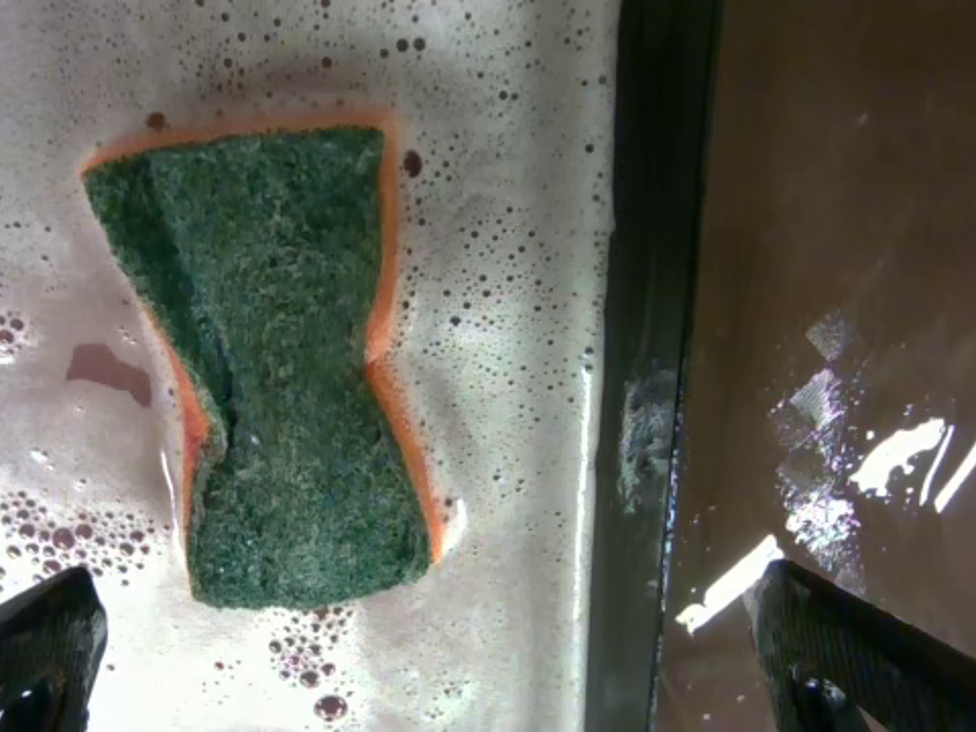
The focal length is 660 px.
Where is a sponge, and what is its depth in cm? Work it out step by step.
Location: (279, 367)
Edges: (231, 137), (284, 606)
Apparent span = √((284 - 231)² + (606 - 137)²) = 472 px
Physical span ≈ 8.8 cm
Depth = focal length × physical span / apparent span = 660 × 8.8 / 472 = 12.3 cm
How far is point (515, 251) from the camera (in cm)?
12.9
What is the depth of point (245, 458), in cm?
12.2
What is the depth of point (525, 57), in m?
0.119
